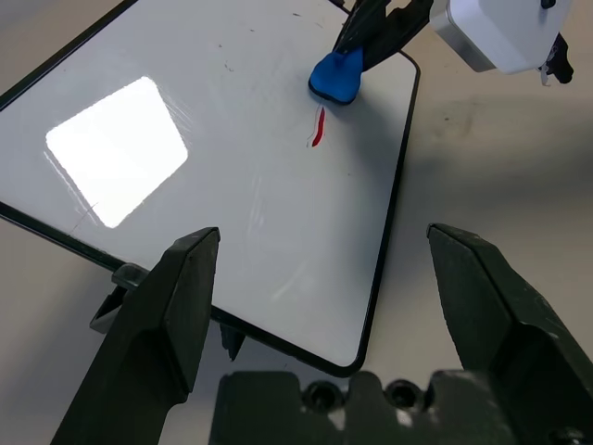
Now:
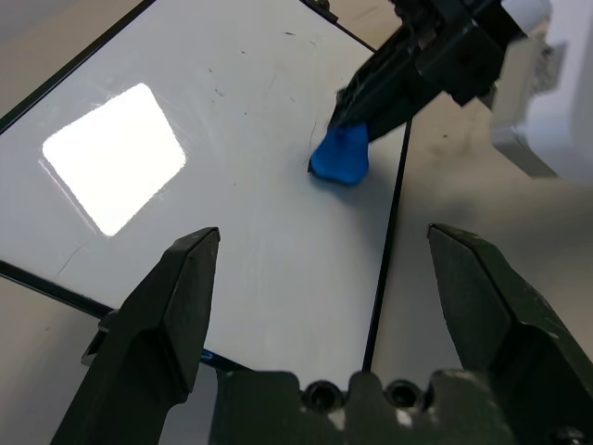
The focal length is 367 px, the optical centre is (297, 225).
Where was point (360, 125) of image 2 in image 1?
moved
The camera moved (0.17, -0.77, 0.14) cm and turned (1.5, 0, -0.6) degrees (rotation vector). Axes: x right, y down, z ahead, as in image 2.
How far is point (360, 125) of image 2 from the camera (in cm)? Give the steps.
In image 1: it moved, so can't triangulate
Estimated depth ≈ 24.4 cm
